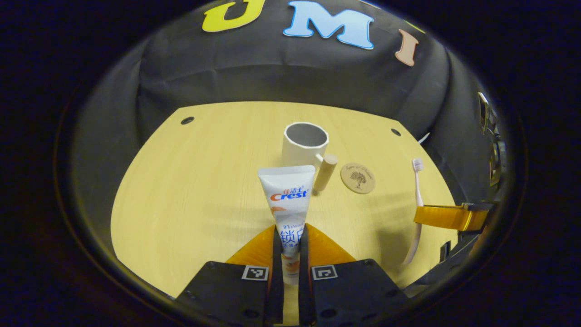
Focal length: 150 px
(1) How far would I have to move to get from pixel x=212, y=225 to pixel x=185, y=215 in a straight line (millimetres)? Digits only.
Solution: 67
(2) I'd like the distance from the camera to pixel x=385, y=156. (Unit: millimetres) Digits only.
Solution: 417
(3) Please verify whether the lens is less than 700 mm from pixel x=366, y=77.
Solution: yep
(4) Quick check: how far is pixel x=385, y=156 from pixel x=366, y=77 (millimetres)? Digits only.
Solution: 392
